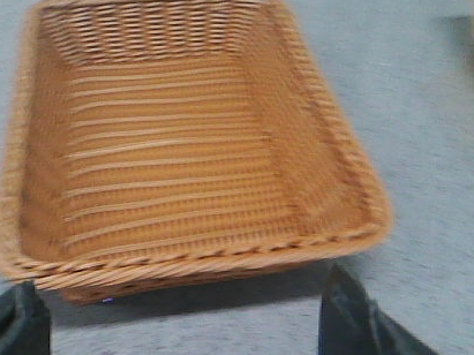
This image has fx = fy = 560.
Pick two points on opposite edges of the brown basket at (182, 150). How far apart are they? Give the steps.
Actual size ≈ 24.1 cm
Edges: (4, 160), (338, 107)
Size in the image = sqrt((338 - 4)^2 + (160 - 107)^2) = 338 px
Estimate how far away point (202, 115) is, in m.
0.50
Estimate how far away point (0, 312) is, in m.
0.10
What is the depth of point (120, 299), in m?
0.38
